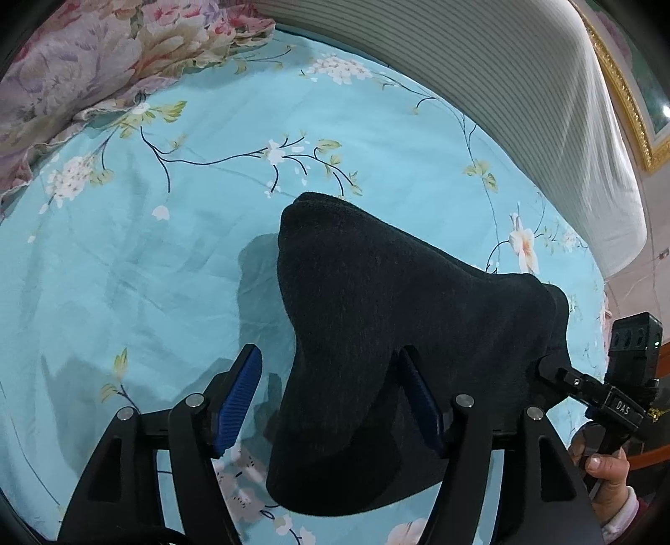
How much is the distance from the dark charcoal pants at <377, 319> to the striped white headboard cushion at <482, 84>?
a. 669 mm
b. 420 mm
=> b. 420 mm
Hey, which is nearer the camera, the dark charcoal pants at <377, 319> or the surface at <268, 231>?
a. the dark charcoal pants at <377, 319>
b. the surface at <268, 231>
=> a. the dark charcoal pants at <377, 319>
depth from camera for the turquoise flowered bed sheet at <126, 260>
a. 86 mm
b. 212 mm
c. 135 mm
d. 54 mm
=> c. 135 mm
